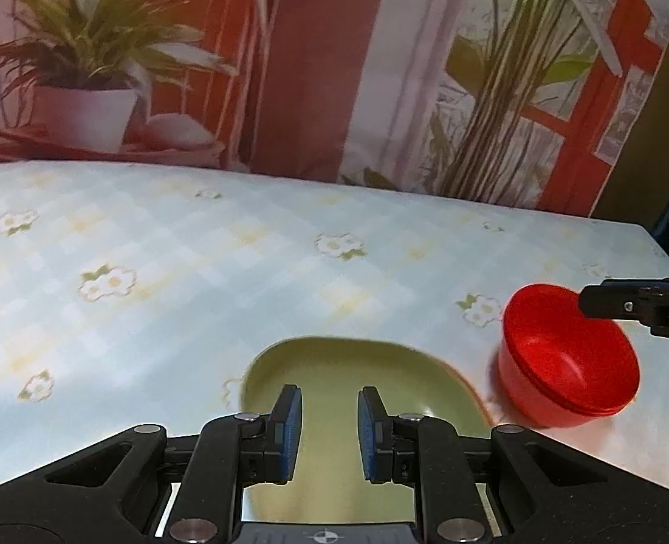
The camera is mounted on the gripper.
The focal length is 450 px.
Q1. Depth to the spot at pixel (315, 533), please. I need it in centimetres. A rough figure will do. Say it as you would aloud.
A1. Six centimetres.

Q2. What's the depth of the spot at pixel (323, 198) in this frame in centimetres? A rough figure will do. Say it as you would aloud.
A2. Forty-seven centimetres.

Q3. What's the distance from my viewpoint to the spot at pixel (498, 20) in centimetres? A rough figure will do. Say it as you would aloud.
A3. Forty-four centimetres.

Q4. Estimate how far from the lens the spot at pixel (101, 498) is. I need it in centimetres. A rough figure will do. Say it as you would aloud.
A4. Six centimetres.

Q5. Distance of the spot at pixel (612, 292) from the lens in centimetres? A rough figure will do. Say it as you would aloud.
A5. Twenty-two centimetres.

